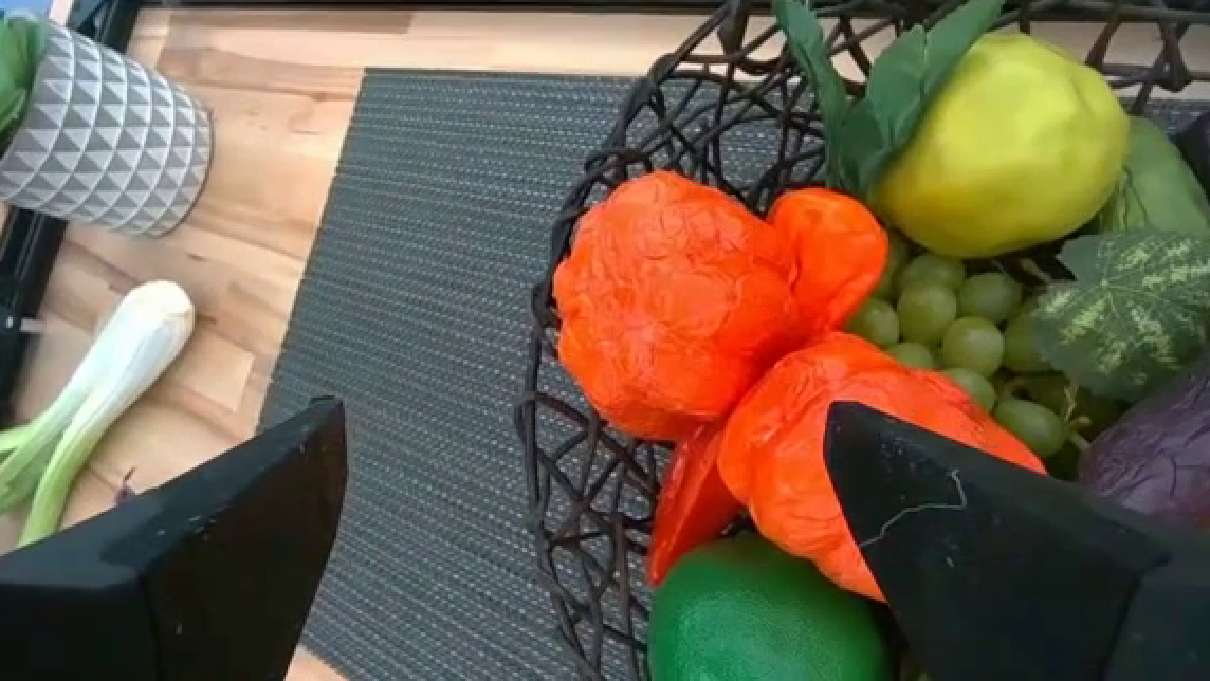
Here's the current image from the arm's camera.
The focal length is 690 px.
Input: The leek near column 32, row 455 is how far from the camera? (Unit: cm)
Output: Maybe 53.2 centimetres.
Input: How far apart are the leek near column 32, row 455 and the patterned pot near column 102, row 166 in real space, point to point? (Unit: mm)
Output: roughly 241 millimetres
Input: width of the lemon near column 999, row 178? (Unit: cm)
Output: Around 6.0 centimetres across.
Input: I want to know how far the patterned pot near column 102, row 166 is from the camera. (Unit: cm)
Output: It's about 47.1 centimetres away.
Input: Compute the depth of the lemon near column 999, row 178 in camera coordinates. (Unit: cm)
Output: Approximately 19.8 centimetres.
